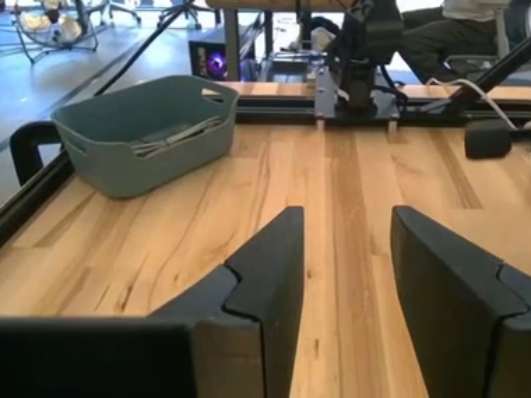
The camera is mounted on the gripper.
The width of the teal bin at <143, 133> is 20 cm.
